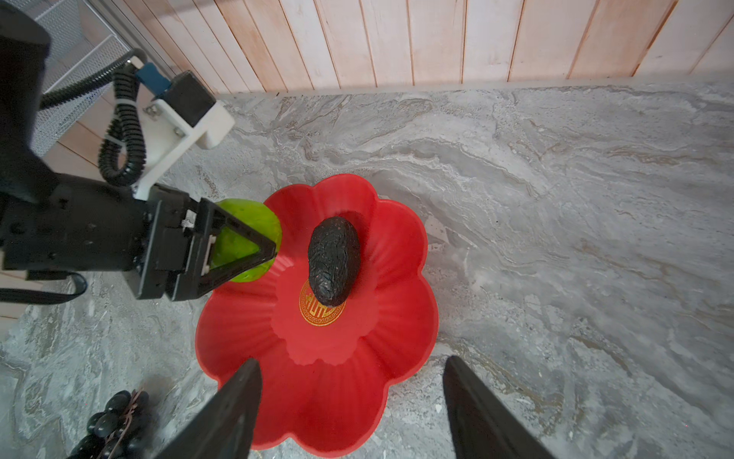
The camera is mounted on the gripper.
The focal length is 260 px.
**Question:** After mirroring the image left-to-right, is the bumpy lime-green ball on the right or left side?
**Answer:** right

**Question:** Suppose the gripper picks items starting from the bottom of the frame and working up. Which of the gold emblem or the bumpy lime-green ball does it pick first?
**Answer:** the gold emblem

**Question:** If you ran np.fliplr on the photo, which side would the bumpy lime-green ball appear on, right or left?
**Answer:** right

**Question:** Reading the image line by line, starting at the top like a page of text, which of the gold emblem or the bumpy lime-green ball comes earlier?
**Answer:** the bumpy lime-green ball

